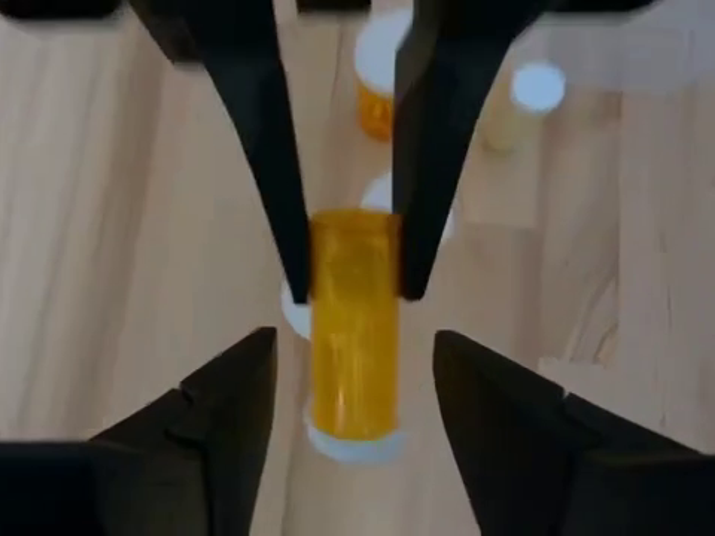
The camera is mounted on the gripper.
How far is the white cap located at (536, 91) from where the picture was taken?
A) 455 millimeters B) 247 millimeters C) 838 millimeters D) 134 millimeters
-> B
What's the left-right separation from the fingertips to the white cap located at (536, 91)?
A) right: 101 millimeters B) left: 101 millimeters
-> A
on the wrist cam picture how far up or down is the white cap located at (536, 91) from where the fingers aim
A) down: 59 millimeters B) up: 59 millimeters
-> B
